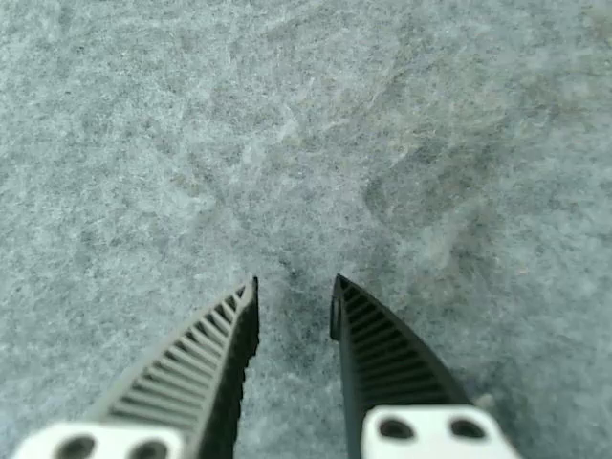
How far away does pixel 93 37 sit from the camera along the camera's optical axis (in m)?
0.185

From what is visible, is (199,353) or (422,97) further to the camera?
(422,97)

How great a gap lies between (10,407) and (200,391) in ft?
0.328

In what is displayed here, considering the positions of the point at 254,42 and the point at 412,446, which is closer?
the point at 412,446

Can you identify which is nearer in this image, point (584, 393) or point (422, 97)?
point (584, 393)

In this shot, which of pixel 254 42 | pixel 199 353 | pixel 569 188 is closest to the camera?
pixel 199 353

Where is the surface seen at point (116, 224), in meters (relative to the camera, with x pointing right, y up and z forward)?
(-0.069, 0.003, 0.159)

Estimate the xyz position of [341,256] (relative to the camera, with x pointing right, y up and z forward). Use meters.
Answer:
(0.013, -0.008, 0.149)

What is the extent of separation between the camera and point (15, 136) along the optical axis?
0.173m

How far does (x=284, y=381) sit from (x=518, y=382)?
7.3 centimetres

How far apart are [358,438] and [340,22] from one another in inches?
6.28

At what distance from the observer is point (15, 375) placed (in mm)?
146

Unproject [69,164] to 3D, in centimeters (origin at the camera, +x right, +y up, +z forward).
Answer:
(-9.1, 2.6, 16.8)

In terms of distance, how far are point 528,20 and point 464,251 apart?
103 millimetres

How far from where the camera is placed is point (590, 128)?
0.521 feet

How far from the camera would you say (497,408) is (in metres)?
0.132

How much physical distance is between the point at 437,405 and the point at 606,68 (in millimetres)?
157

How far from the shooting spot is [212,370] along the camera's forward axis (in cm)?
9.3

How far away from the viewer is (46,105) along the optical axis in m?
0.177

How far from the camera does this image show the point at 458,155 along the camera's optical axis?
0.158 meters

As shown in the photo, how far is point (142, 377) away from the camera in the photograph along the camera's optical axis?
90 mm

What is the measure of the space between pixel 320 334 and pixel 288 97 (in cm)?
9.2

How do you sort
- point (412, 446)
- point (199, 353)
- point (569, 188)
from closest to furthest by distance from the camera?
1. point (412, 446)
2. point (199, 353)
3. point (569, 188)
